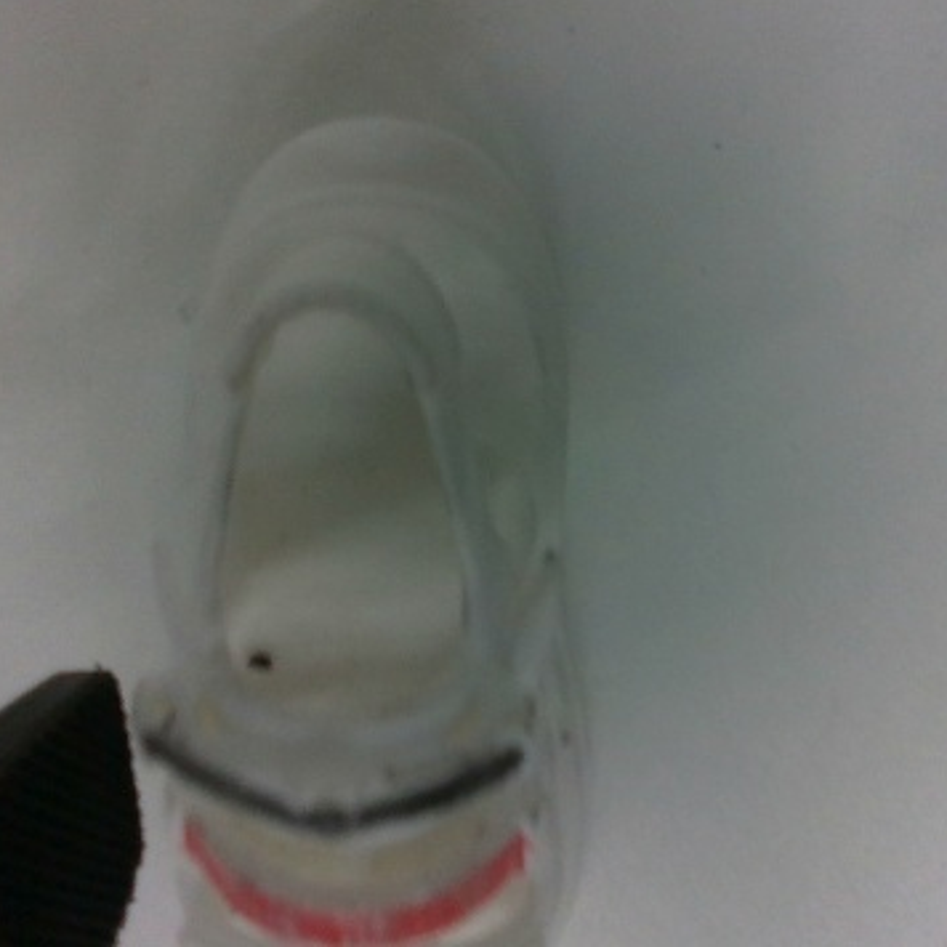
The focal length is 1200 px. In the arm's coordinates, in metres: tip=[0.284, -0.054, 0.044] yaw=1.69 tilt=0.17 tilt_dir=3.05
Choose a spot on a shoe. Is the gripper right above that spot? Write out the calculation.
Shoe: pixel (360, 719)
Going straight down, the gripper lands at: (554, 644)
Error right in the image: about -0.024 m
Error up in the image: about 0.002 m
Image right, in the arm's axes = (cos(yaw), sin(yaw)) = (cos(1.69), sin(1.69)) = (-0.119, 0.993)
Image up, in the arm's axes = (-sin(yaw), cos(yaw)) = (-0.993, -0.119)
Move = error right * image right + error up * image up = -0.024 * (-0.119, 0.993) + 0.002 * (-0.993, -0.119) = (0.001, -0.024) m
New position = tip + move = (0.284, -0.054) + (0.001, -0.024) = (0.285, -0.078) m
Length of the move = sqrt(0.001^2 + (-0.024)^2) = 0.024 m
Lined up (within 0.02 m)? 0.024 >= 0.02, so no
